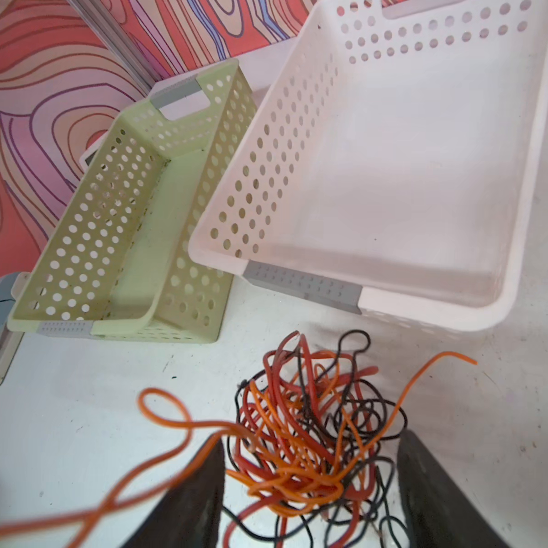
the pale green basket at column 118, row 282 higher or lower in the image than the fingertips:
higher
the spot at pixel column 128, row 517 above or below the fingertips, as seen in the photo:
below
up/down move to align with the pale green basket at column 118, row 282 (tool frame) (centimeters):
down: 10.0
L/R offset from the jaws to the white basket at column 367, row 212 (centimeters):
right: 5.8
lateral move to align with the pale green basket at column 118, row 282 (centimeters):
left: 23.7
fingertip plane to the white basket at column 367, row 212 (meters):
0.207
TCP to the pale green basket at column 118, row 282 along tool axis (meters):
0.288
